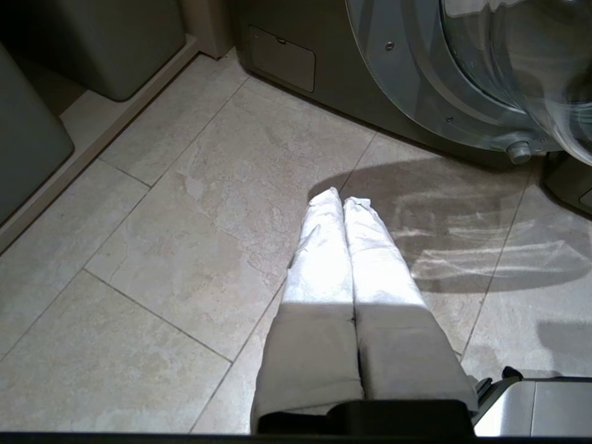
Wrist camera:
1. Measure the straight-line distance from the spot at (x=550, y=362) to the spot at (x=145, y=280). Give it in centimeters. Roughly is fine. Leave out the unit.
73
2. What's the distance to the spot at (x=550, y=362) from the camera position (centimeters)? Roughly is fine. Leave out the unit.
67
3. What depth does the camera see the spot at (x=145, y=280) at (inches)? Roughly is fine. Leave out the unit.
29
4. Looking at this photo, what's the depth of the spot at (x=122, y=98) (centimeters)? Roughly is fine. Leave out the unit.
87
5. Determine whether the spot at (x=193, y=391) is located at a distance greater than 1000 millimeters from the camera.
no
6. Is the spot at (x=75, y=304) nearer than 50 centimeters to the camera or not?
no
